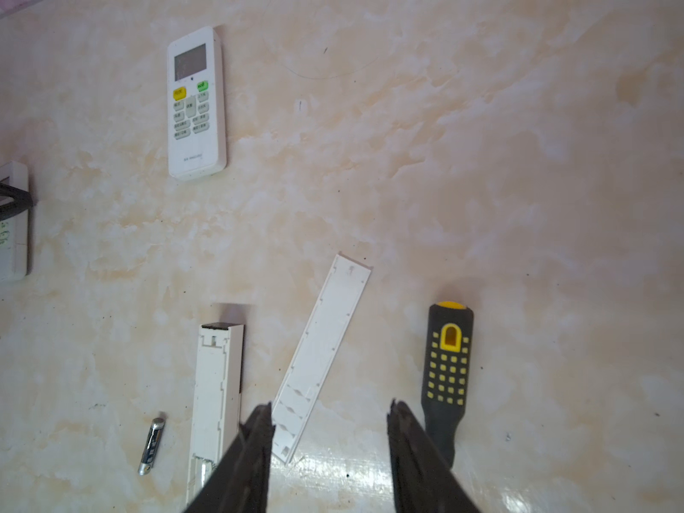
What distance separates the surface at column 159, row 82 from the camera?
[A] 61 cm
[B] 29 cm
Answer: B
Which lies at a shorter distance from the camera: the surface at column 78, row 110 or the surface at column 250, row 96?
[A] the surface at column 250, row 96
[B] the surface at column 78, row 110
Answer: A
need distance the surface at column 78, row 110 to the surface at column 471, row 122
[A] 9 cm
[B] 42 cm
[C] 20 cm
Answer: B
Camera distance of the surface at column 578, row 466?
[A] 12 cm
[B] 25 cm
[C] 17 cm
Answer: C
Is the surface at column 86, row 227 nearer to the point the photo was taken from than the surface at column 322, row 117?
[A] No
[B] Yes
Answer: A
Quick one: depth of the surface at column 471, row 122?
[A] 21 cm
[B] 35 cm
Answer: A
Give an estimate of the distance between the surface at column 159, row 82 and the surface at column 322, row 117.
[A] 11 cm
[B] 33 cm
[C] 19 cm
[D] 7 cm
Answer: C
